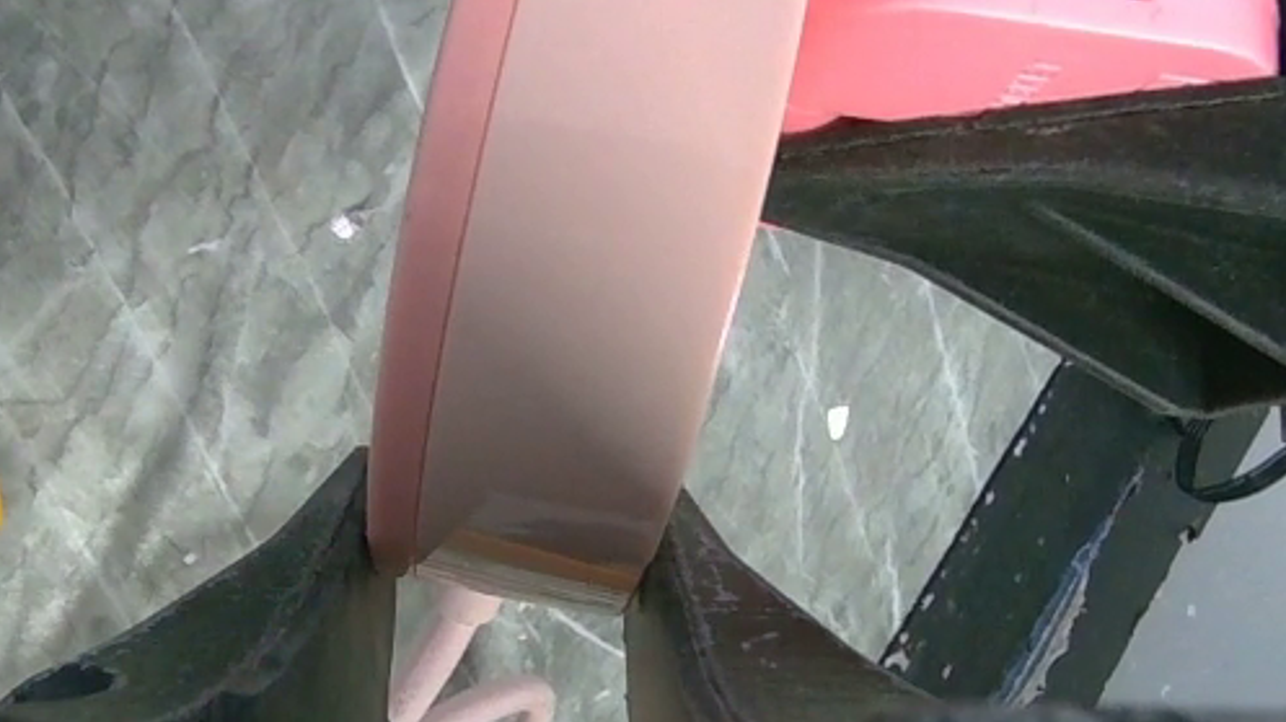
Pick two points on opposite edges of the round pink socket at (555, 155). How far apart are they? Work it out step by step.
Actual size ~ 2.7 cm
Edge pixels: (421, 122), (760, 207)
Size in the image = sqrt((760 - 421)**2 + (207 - 122)**2) = 349 px
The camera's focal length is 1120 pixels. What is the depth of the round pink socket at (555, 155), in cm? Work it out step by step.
Distance from the camera = focal length * actual size / size in the image = 1120 * 2.7 / 349 = 8.7 cm
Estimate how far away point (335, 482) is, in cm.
12.7
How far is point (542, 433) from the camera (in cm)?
9.5
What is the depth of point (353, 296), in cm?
23.9
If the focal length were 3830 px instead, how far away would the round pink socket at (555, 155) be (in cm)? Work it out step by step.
Distance from the camera = focal length * actual size / size in the image = 3830 * 2.7 / 349 = 29.6 cm
